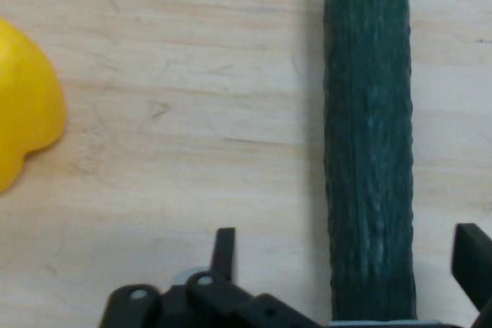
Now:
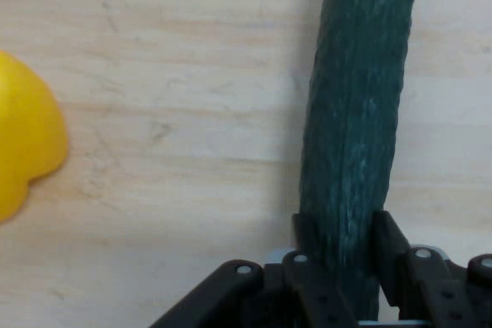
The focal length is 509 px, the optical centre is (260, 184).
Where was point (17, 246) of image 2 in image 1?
[10, 220]
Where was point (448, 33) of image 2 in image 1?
[443, 24]
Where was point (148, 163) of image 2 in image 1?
[146, 141]
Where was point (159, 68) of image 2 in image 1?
[159, 48]
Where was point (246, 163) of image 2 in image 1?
[245, 143]
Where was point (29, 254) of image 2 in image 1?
[22, 228]
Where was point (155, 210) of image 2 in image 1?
[153, 187]
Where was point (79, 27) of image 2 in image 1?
[79, 5]
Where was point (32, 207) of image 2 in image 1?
[27, 181]
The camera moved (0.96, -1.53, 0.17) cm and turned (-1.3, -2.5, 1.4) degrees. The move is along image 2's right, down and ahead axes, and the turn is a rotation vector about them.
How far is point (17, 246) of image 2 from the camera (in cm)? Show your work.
Match in image 1: (10, 220)
Lens distortion: small
Without the rotation = (10, 220) rotated by (1.3, 2.5, -1.4) degrees = (38, 214)
Parallax in y = 214 − 246 = -32 px
Pixels from centre = 214 − 184 = 30 px
Depth = (focal length × move down − pixels from centre × move ahead) / parallax = (509 × (-1.53) − 30 × 0.17) / (-32) = (-778.77 − 5.1) / (-32) = -783.87 / (-32) = 24.5 cm
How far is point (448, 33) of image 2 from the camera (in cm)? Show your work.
Match in image 1: (443, 24)
Lens distortion: small
Without the rotation = (443, 24) rotated by (1.3, 2.5, -1.4) degrees = (466, 4)
Parallax in y = 4 − 33 = -29 px
Pixels from centre = 4 − 184 = -180 px
Depth = (focal length × move down − pixels from centre × move ahead) / parallax = (509 × (-1.53) − (-180) × 0.17) / (-29) = (-778.77 − (-30.6)) / (-29) = -748.17 / (-29) = 25.8 cm
